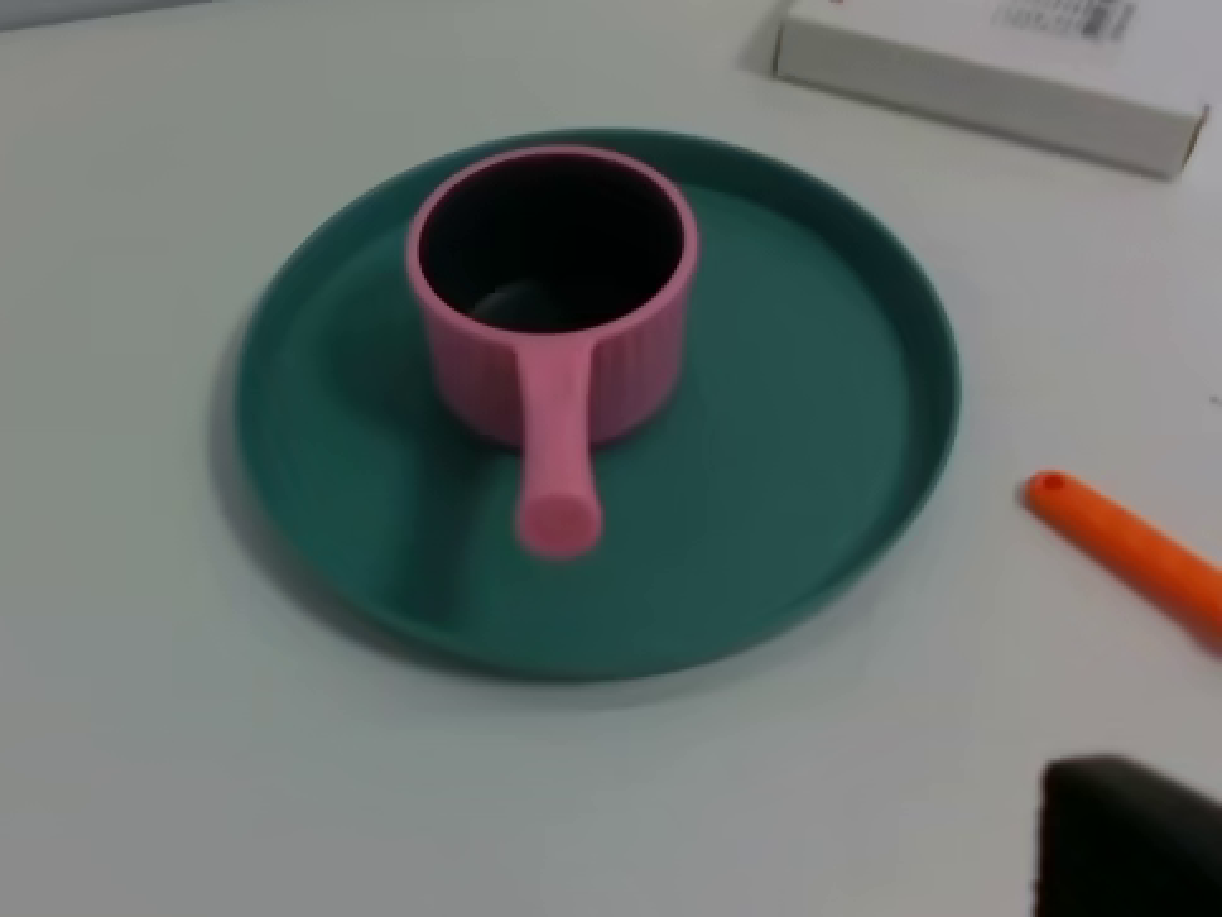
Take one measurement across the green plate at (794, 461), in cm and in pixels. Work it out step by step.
Physical size ≈ 22.6 cm
Edge pixels: (238, 405), (958, 405)
Apparent size = 958 - 238 = 720 px
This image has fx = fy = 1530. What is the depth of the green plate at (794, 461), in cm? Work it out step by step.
Depth = focal length * physical size / apparent size = 1530 * 22.6 / 720 = 48.0 cm
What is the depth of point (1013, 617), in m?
0.438
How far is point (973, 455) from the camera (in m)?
0.476
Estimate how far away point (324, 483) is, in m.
0.486
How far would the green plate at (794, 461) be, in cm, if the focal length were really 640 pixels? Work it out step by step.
Depth = focal length * physical size / apparent size = 640 * 22.6 / 720 = 20.1 cm
